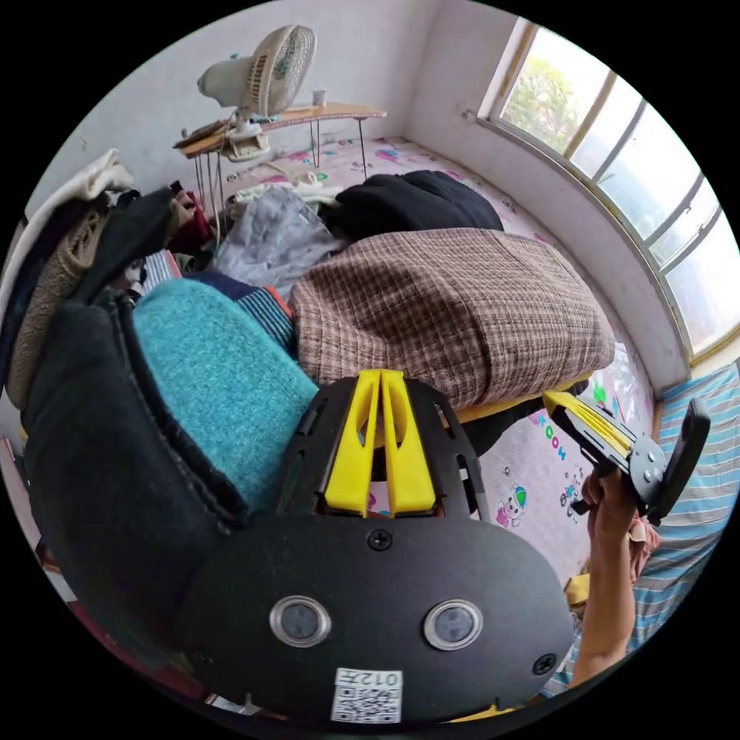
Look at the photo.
Check whether the distance from the camera to point (418, 535) is below 3 cm. Reply YES or NO.
=> NO
